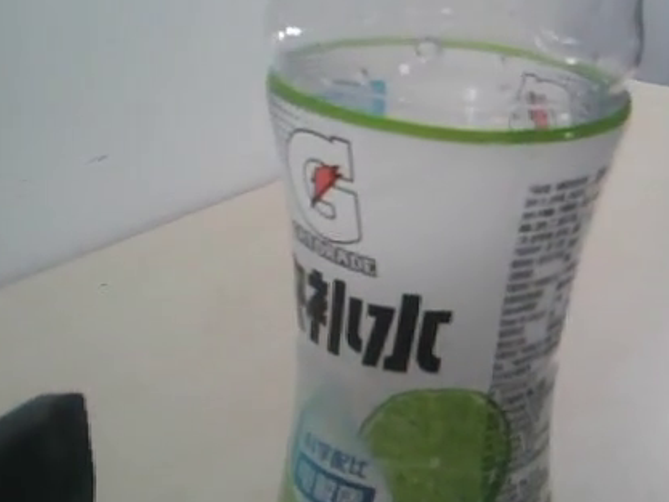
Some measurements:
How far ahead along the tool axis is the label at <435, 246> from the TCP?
0.026 meters

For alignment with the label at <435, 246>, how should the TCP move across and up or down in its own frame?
right: 0.004 meters, up: 0.024 meters

